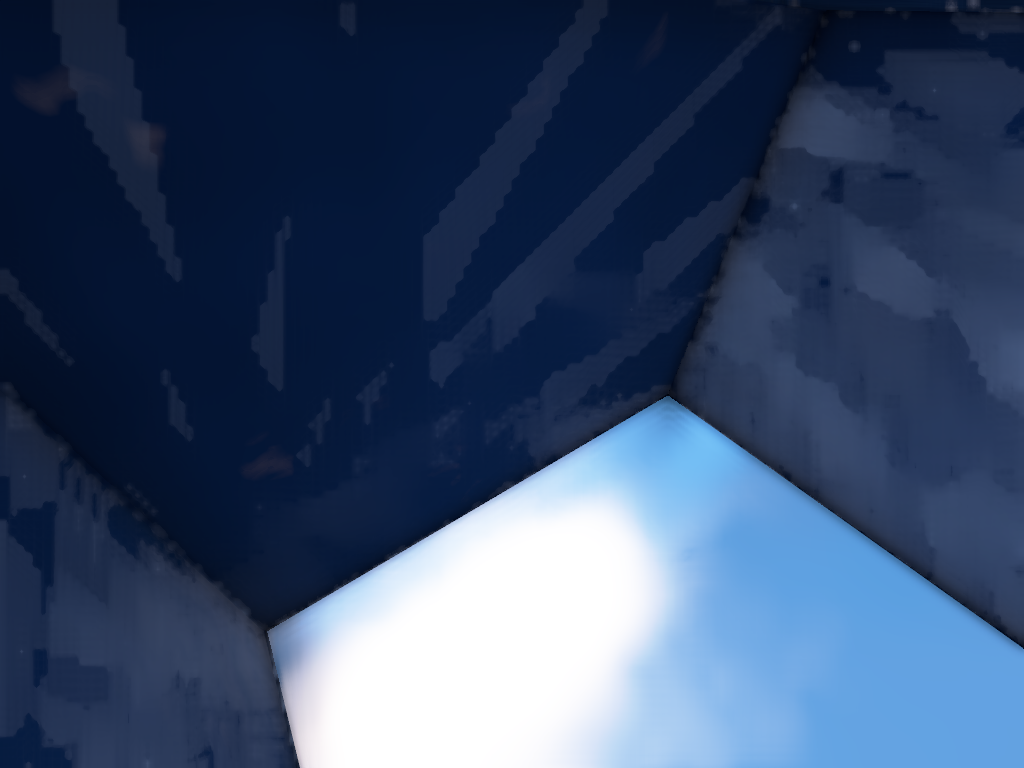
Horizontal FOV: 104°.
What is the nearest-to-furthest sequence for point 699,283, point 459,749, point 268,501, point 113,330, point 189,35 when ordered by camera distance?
point 189,35 → point 113,330 → point 268,501 → point 459,749 → point 699,283

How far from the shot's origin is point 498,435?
392mm

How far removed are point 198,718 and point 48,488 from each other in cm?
12.8

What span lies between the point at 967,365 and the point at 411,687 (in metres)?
0.521

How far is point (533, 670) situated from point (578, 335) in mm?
290

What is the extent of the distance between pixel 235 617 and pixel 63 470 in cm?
18.2

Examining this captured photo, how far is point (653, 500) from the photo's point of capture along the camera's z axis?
0.463m

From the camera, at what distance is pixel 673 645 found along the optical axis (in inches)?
13.93

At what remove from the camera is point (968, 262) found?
30.8cm

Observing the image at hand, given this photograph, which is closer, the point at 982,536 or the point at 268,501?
the point at 268,501

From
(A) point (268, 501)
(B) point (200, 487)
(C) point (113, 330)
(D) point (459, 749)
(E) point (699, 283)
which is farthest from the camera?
(E) point (699, 283)

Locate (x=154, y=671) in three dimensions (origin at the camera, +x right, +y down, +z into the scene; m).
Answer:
(-0.157, 0.126, 0.177)

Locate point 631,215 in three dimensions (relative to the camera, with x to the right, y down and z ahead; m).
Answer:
(0.096, -0.135, 0.324)

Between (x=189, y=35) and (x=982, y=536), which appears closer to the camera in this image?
(x=189, y=35)

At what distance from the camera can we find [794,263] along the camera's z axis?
15.87 inches

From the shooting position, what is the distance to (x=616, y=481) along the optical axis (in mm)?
480

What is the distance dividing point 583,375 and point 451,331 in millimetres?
186

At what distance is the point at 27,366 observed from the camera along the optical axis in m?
0.161

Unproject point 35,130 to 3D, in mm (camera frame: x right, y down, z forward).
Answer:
(-153, -81, 129)

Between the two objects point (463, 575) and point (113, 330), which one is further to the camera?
point (463, 575)

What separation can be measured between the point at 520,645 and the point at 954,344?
1.445 feet

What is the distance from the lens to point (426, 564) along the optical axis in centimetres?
39.7

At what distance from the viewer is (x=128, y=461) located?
0.204m
